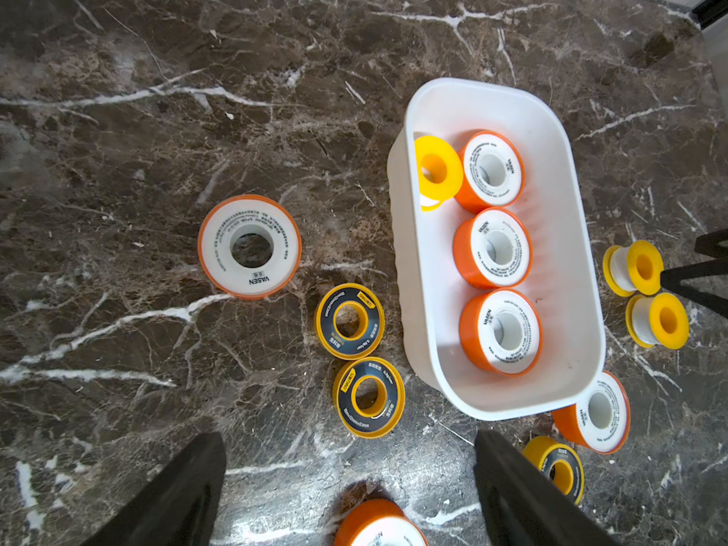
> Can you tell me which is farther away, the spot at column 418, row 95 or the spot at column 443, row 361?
The spot at column 443, row 361.
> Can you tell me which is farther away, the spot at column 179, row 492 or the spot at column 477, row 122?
The spot at column 477, row 122.
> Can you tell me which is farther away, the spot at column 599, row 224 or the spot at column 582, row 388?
The spot at column 599, row 224.
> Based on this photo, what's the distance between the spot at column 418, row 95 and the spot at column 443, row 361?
209 mm.
